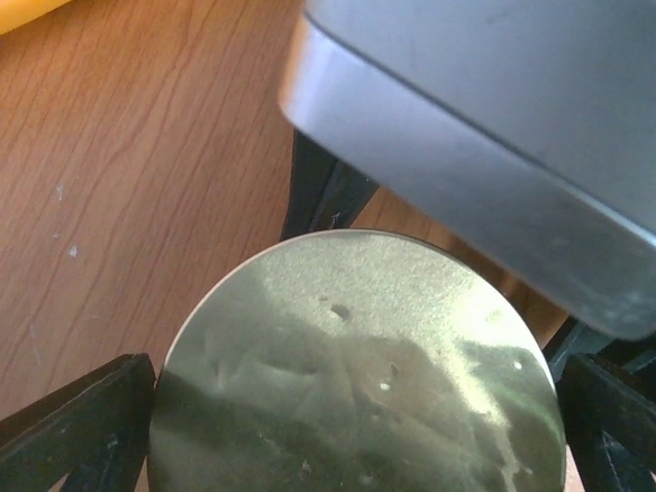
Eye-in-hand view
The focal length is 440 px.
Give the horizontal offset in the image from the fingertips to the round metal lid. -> left by 1 millimeter
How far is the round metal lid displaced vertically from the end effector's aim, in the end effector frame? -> up by 9 millimeters
